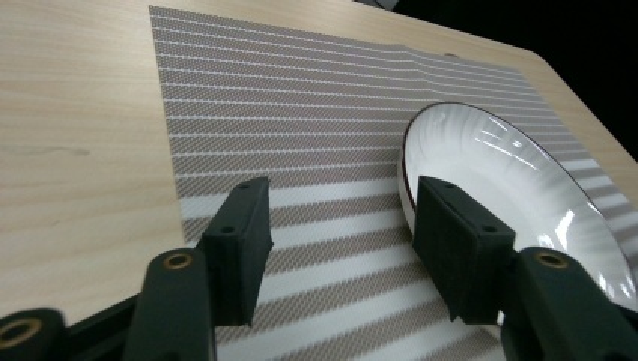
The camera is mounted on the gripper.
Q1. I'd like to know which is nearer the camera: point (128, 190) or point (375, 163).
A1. point (128, 190)

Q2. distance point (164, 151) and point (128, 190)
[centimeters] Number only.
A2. 2.8

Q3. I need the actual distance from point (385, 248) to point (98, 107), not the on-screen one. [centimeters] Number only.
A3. 17.1

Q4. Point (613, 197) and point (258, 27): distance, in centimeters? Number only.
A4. 40.5

